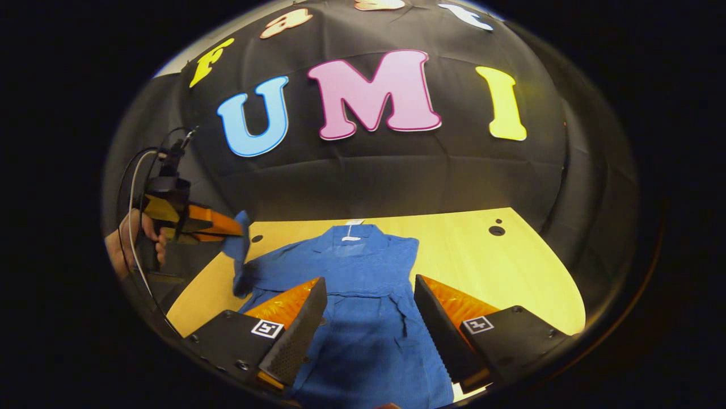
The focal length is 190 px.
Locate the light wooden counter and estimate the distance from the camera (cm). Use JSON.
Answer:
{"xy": [482, 255], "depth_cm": 36.9}

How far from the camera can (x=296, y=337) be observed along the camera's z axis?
6.7 centimetres

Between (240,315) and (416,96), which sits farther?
(416,96)

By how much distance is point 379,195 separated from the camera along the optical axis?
0.607 m

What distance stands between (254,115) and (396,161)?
527mm

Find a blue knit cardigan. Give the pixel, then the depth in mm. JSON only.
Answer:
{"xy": [363, 284], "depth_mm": 339}

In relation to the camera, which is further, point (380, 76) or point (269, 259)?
point (269, 259)

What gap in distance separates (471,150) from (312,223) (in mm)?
637

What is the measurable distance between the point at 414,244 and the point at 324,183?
14.72 inches

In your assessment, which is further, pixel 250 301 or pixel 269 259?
pixel 269 259

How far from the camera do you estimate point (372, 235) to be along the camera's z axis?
1.710 ft

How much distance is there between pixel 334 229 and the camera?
1.970 feet

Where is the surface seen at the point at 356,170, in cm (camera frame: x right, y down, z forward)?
(-2.8, -14.1, 56.3)

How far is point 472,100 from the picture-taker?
36.2 cm

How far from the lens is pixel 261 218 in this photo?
75.5cm

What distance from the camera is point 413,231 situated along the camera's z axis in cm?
53.7

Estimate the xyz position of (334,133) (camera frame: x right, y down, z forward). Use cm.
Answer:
(-9.1, -25.7, 49.5)

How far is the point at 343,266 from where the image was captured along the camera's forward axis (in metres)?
0.417

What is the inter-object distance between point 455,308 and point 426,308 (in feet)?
0.085
